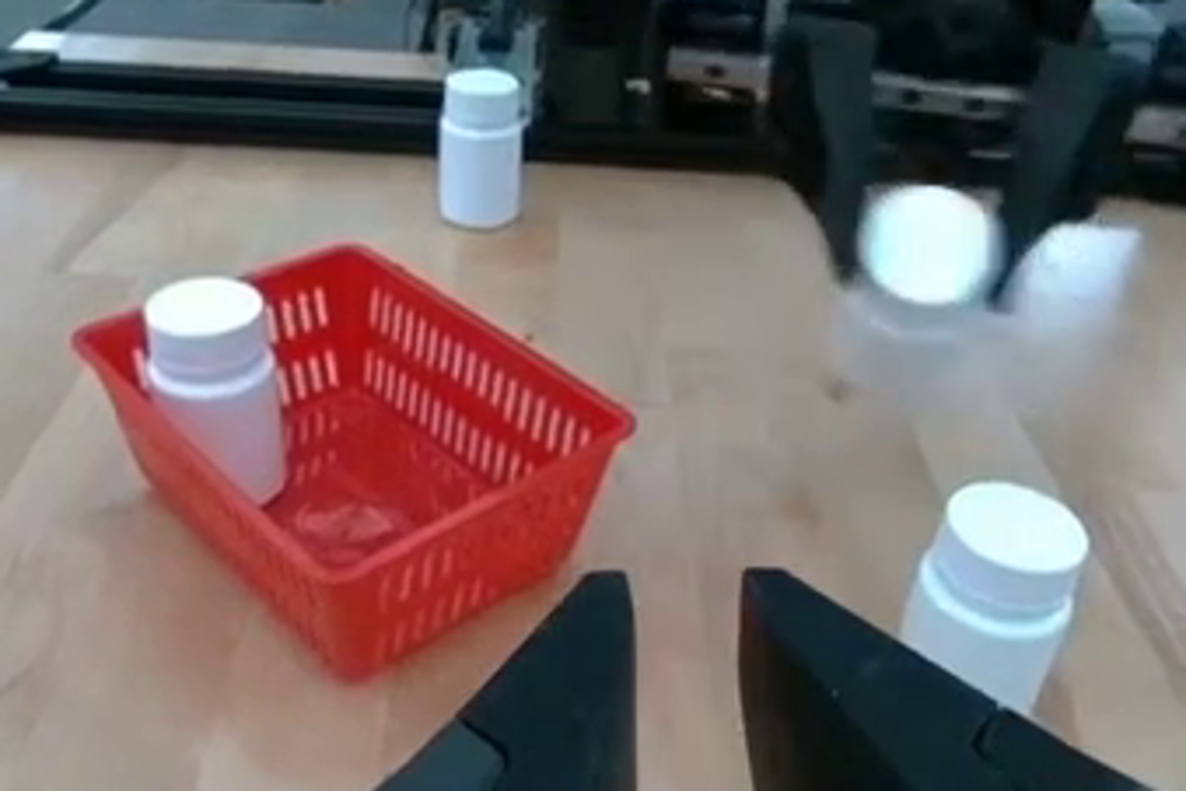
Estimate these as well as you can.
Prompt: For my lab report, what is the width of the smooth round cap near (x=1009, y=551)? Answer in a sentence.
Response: I'd say 3.4 cm.

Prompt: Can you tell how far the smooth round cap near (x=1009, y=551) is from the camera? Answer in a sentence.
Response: It's roughly 28.4 cm from the lens.

